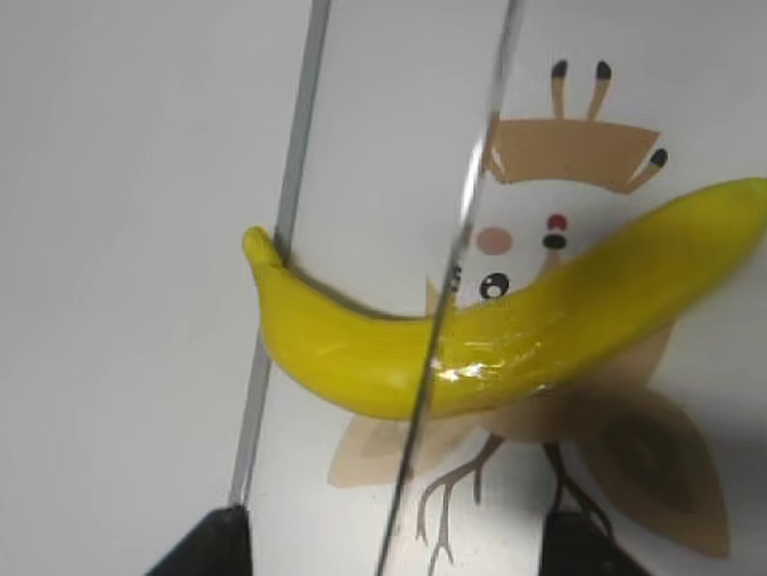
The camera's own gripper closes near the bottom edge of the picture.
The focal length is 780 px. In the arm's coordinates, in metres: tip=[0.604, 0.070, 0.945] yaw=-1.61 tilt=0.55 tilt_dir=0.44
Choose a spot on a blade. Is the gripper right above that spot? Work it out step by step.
Blade: pixel (458, 238)
Where the gripper would land: (511, 508)
Error right in the picture ~ -0.019 m
Error up in the picture ~ 0.097 m
Picture right, in the arm's axes = (cos(yaw), sin(yaw)) = (cos(-1.61), sin(-1.61)) = (-0.039, -0.999)
Picture up, in the arm's axes = (-sin(yaw), cos(yaw)) = (0.999, -0.039)
Move = error right * picture right + error up * picture up = -0.019 * (-0.039, -0.999) + 0.097 * (0.999, -0.039) = (0.098, 0.015) m
Goal = tip + move = (0.604, 0.070) + (0.098, 0.015) = (0.702, 0.085) m
Length of the move = sqrt(0.098**2 + 0.015**2) = 0.099 m
Lined up (within 0.02 m)? 0.099 >= 0.02, so no
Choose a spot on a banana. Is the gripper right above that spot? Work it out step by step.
Banana: pixel (511, 347)
Where the gripper would land: (511, 508)
Error right in the picture ~ 0.004 m
Error up in the picture ~ 0.052 m
Picture right, in the arm's axes = (cos(yaw), sin(yaw)) = (cos(-1.61), sin(-1.61)) = (-0.039, -0.999)
Picture up, in the arm's axes = (-sin(yaw), cos(yaw)) = (0.999, -0.039)
Move = error right * picture right + error up * picture up = 0.004 * (-0.039, -0.999) + 0.052 * (0.999, -0.039) = (0.052, -0.006) m
Goal = tip + move = (0.604, 0.070) + (0.052, -0.006) = (0.656, 0.064) m
Length of the move = sqrt(0.052**2 + (-0.006)**2) = 0.052 m
Lined up (within 0.02 m)? 0.052 >= 0.02, so no
